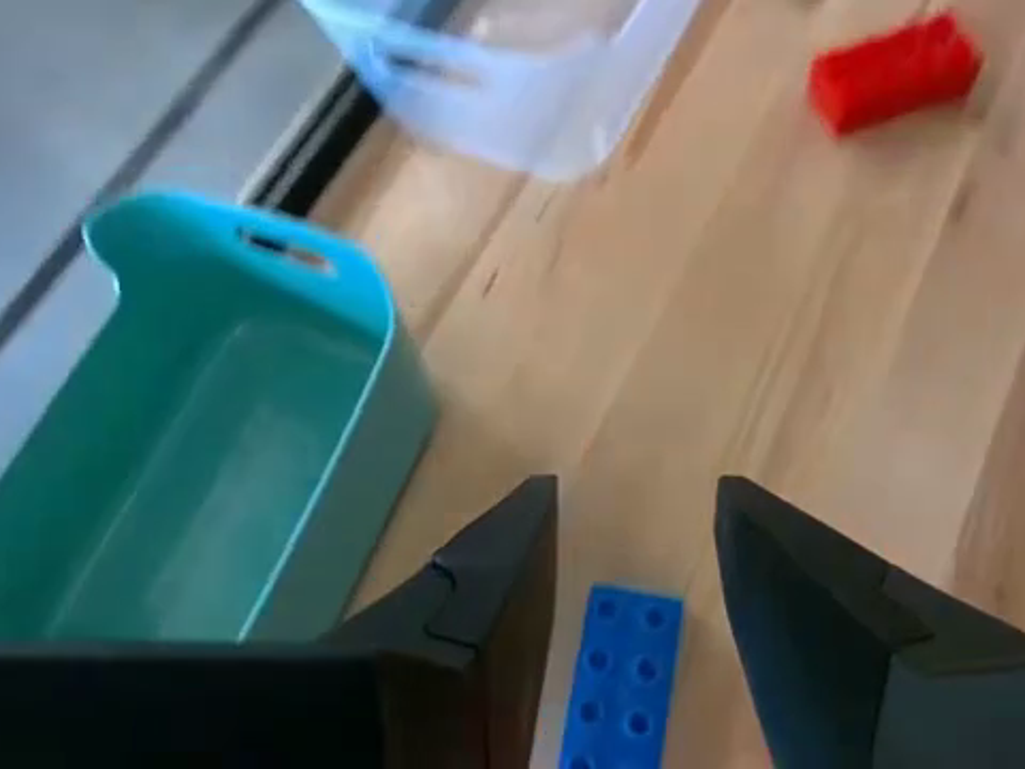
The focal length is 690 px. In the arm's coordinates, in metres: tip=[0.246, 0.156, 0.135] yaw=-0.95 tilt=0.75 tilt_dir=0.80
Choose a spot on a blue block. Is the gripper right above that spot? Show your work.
Blue block: pixel (631, 639)
Where the gripper would land: (689, 603)
Error right in the picture ≈ -0.020 m
Error up in the picture ≈ -0.013 m
Picture right, in the arm's axes = (cos(yaw), sin(yaw)) = (cos(-0.95), sin(-0.95)) = (0.582, -0.813)
Picture up, in the arm's axes = (-sin(yaw), cos(yaw)) = (0.813, 0.582)
Move = error right × picture right + error up × picture up = -0.020 × (0.582, -0.813) + (-0.013) × (0.813, 0.582) = (-0.022, 0.009) m
New position = tip + move = (0.246, 0.156) + (-0.022, 0.009) = (0.224, 0.165) m
Length of the move = √((-0.022)² + 0.009²) = 0.024 m
Lined up (within 0.02 m)? 0.024 ≥ 0.02, so no
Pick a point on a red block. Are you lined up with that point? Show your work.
Red block: pixel (906, 71)
Where the gripper would land: (689, 603)
Error right in the picture ≈ 0.108 m
Error up in the picture ≈ 0.216 m
Picture right, in the arm's axes = (cos(yaw), sin(yaw)) = (cos(-0.95), sin(-0.95)) = (0.582, -0.813)
Picture up, in the arm's axes = (-sin(yaw), cos(yaw)) = (0.813, 0.582)
Move = error right × picture right + error up × picture up = 0.108 × (0.582, -0.813) + 0.216 × (0.813, 0.582) = (0.238, 0.038) m
New position = tip + move = (0.246, 0.156) + (0.238, 0.038) = (0.484, 0.194) m
Length of the move = √(0.238² + 0.038²) = 0.241 m
Lined up (within 0.02 m)? 0.241 ≥ 0.02, so no
